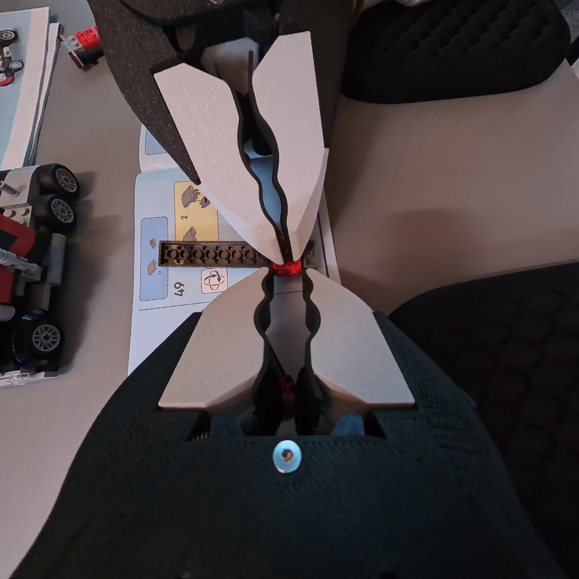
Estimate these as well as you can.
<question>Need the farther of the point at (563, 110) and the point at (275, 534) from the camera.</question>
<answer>the point at (563, 110)</answer>
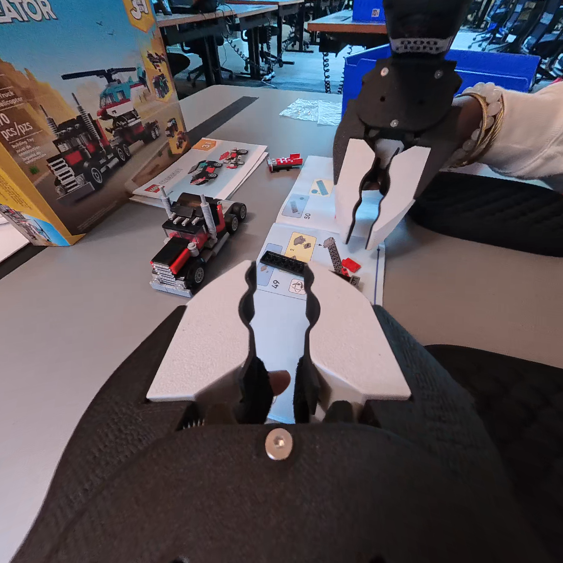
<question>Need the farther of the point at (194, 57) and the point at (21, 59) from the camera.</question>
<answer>the point at (194, 57)</answer>
